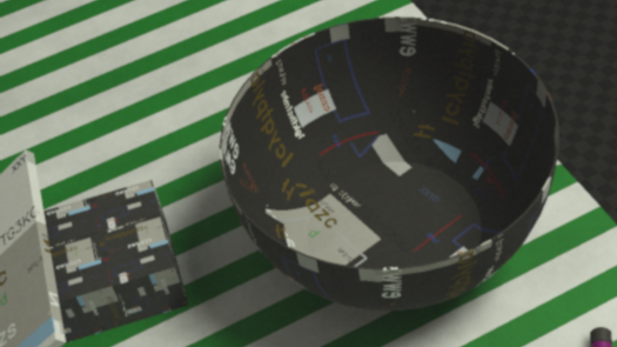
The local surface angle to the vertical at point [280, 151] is 29 deg.
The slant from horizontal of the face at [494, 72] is 83 deg.
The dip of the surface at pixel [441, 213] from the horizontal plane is 0 deg.
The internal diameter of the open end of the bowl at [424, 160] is 22 centimetres.
